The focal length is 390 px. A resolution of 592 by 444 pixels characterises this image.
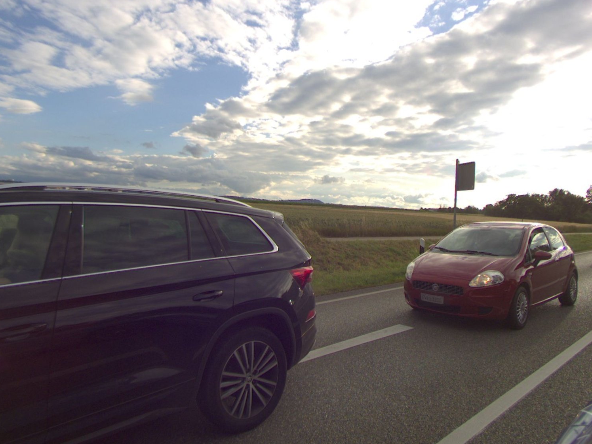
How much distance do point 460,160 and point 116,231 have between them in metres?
15.0

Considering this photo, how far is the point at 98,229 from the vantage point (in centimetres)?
231

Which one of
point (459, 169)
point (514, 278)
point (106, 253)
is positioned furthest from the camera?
point (459, 169)

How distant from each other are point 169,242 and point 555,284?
6.46 metres

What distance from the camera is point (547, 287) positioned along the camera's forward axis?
6219 millimetres

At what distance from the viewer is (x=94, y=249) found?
221 cm

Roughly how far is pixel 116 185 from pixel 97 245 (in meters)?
0.43

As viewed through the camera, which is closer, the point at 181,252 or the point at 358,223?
the point at 181,252

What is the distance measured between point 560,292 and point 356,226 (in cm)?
1525

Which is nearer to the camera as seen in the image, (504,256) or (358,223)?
(504,256)

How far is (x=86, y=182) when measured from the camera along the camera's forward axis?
2.41 meters

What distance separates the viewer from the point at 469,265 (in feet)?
18.7

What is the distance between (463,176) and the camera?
1528 cm

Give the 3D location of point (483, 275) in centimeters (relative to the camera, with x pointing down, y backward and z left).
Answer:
(71, -558, -259)

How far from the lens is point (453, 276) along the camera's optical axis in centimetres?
559

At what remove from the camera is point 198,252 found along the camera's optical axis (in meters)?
2.69

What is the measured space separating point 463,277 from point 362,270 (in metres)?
6.26

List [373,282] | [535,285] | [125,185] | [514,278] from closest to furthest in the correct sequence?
[125,185]
[514,278]
[535,285]
[373,282]

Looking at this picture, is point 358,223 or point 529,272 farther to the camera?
point 358,223

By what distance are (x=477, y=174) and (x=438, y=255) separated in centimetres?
997

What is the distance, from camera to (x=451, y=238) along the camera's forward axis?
7125 mm

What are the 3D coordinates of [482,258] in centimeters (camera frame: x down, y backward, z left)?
(51, -578, -267)

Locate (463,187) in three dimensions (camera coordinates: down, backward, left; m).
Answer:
(-1.28, -15.31, -6.35)
